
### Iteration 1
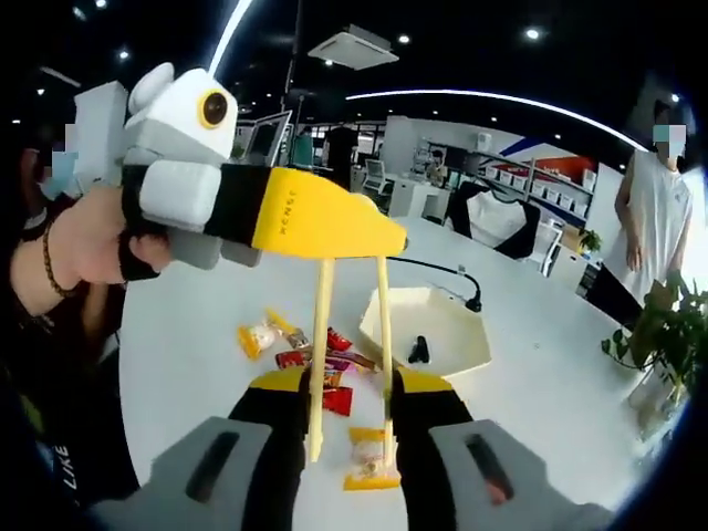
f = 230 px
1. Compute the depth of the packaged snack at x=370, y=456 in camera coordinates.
around 0.17 m
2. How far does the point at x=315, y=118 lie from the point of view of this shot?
around 1.68 m
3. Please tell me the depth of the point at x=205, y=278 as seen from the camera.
around 0.39 m
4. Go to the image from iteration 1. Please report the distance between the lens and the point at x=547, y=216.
around 3.18 m
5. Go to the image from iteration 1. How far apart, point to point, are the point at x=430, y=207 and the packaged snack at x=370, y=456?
around 3.84 m

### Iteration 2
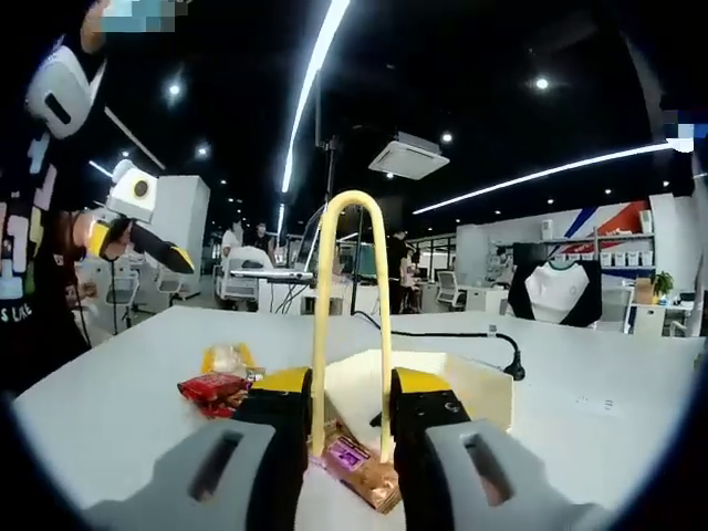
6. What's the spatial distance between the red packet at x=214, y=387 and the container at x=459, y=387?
around 0.26 m
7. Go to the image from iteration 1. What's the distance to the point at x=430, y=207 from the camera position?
around 3.61 m
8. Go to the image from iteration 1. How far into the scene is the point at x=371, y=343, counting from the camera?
around 0.29 m
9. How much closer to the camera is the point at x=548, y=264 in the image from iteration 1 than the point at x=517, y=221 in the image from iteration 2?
2.61 m
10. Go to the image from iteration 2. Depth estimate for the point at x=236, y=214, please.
around 5.43 m
